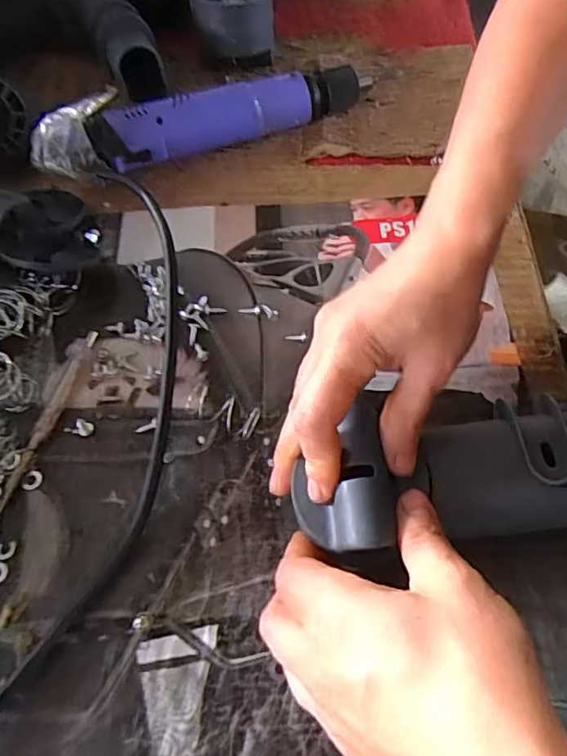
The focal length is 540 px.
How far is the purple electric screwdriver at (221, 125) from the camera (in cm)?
40.1
